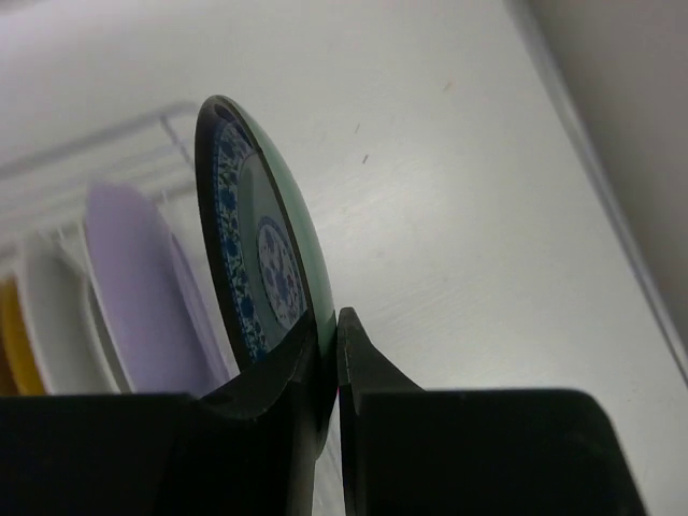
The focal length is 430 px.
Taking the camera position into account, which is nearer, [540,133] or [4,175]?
[4,175]

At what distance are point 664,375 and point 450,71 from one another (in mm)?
363

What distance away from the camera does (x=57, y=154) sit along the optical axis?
0.366 m

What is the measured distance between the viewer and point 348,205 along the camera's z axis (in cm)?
38.9

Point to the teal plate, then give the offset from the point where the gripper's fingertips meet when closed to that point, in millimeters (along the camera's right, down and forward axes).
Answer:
[263,248], offset (-33, -25, 51)

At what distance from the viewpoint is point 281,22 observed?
39.4 cm

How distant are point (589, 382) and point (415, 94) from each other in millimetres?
321

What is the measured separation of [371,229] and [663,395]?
0.329 metres

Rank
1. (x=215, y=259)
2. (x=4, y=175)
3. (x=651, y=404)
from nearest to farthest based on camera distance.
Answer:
1. (x=215, y=259)
2. (x=4, y=175)
3. (x=651, y=404)

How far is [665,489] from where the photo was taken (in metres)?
0.405

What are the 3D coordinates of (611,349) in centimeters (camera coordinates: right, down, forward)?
(25.6, 8.6, 40.7)

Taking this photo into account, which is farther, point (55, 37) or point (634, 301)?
point (634, 301)

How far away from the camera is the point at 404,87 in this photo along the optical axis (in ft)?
1.319

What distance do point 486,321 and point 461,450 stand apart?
0.387m

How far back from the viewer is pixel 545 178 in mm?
411

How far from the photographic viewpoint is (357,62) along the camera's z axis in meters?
0.399

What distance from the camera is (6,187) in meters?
0.360

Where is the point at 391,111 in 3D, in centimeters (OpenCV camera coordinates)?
(4.3, -14.1, 39.9)

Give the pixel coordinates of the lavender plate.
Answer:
(140, 290)
